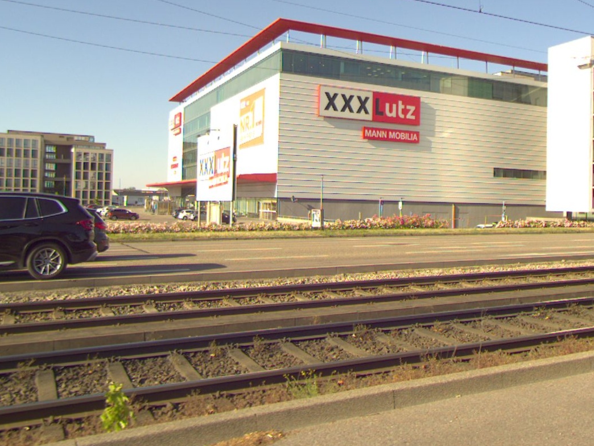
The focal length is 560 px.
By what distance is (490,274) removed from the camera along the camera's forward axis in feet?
41.3

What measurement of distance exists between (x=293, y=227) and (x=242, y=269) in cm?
1675

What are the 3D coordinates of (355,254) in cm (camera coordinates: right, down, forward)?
(158, 80, 1516)

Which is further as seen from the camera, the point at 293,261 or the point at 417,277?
the point at 293,261

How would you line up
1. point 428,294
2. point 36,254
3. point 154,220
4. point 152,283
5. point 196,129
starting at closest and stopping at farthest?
point 428,294
point 152,283
point 36,254
point 154,220
point 196,129

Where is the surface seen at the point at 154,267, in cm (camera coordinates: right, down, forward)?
(-299, 89, 1183)

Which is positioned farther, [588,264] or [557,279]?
[588,264]

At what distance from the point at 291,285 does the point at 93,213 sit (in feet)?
14.3

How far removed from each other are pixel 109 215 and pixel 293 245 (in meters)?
7.72

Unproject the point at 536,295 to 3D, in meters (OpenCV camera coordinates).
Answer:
(3.81, 1.10, 8.99)

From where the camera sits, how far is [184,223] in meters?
30.7

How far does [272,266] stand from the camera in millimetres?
11731

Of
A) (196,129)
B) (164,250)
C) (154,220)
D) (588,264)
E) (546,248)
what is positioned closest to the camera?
(588,264)

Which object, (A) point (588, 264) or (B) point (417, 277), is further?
(A) point (588, 264)

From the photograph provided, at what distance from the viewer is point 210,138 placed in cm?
3557

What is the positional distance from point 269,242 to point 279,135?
6119 centimetres

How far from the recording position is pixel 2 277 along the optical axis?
9.52 m

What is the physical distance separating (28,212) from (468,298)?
27.1 feet

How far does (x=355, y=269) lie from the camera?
487 inches

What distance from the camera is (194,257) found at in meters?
14.3

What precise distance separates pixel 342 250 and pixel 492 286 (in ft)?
20.7

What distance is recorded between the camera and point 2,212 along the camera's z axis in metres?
10.9

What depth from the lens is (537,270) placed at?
13.1m
